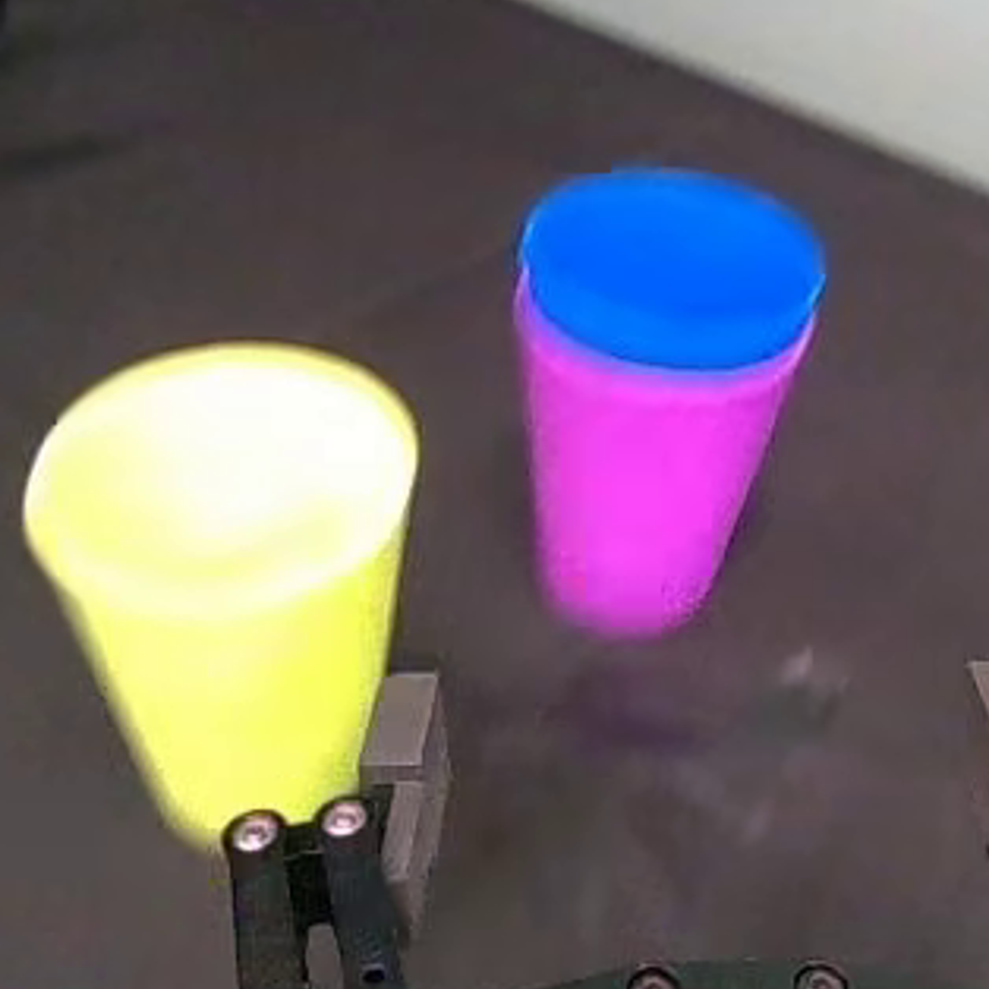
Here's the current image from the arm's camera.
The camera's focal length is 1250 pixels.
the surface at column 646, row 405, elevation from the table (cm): 7.7
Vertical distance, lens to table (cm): 22.6
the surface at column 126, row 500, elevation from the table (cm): 6.7
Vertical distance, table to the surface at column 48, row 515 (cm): 8.3
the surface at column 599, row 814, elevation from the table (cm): 0.0
